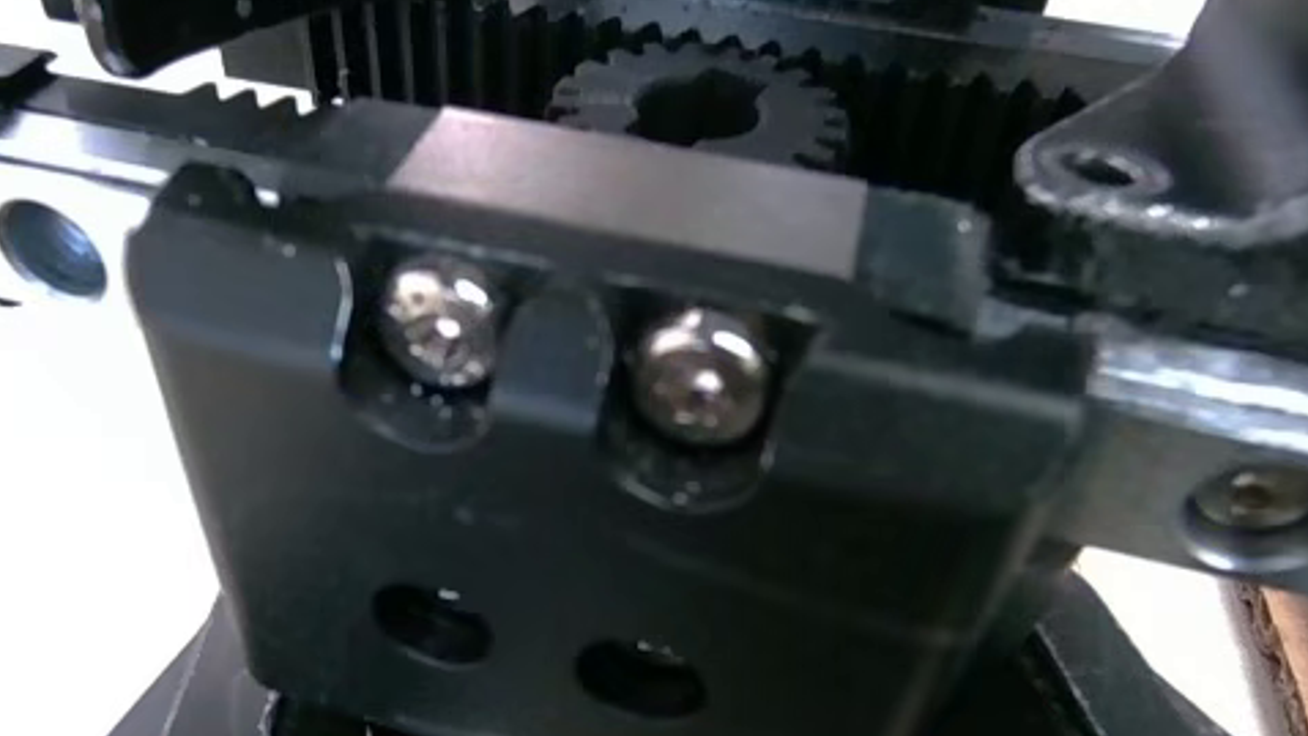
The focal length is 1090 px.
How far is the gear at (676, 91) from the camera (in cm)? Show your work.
True span ≈ 1.5 cm
Edges: (574, 73), (846, 122)
Span in the image = √((846 - 574)² + (122 - 73)²) = 276 px
Depth = focal length · true span / span in the image = 1090 · 1.5 / 276 = 5.9 cm
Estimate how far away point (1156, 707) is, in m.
0.063
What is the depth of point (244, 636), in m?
0.056
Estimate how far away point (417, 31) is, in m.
0.069
